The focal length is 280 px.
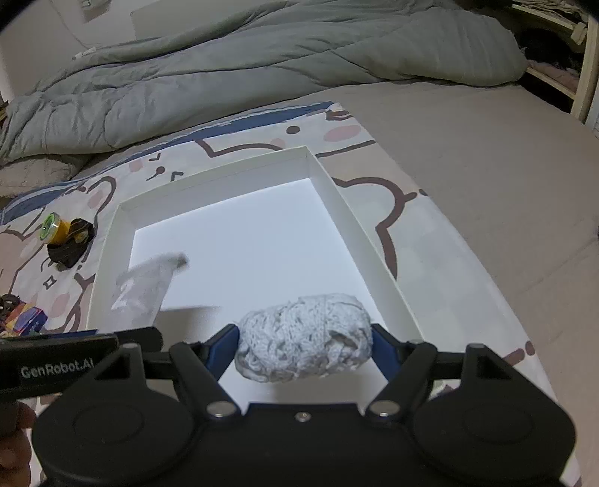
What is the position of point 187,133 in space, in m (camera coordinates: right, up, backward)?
(-0.265, 0.282, -0.540)

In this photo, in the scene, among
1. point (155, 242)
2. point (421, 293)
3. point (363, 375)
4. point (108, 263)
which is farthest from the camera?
point (155, 242)

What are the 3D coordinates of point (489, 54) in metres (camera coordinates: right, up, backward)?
(0.617, 0.689, -0.580)

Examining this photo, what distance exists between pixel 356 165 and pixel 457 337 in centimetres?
25.9

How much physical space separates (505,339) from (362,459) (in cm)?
22.4

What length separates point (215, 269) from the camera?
0.291 m

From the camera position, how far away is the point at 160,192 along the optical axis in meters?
0.327

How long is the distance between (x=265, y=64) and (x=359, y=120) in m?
0.296

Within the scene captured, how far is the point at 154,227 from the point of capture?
34.6 cm

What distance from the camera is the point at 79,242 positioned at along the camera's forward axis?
0.336 meters

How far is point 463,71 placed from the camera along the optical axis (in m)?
0.604

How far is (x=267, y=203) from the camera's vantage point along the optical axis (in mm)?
350

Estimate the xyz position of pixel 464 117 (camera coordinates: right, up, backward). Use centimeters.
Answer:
(36.2, 32.4, -50.0)

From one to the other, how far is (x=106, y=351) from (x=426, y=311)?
9.28 inches

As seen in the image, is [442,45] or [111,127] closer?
[111,127]

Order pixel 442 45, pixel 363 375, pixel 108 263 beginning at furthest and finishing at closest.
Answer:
pixel 442 45 > pixel 108 263 > pixel 363 375

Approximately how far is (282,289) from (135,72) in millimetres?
790

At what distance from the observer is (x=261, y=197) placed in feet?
1.173

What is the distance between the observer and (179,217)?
352 mm

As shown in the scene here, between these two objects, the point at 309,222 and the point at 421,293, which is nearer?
the point at 421,293

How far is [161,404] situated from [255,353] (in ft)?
0.231

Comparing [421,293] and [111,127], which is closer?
[421,293]

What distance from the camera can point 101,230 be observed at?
1.185 ft
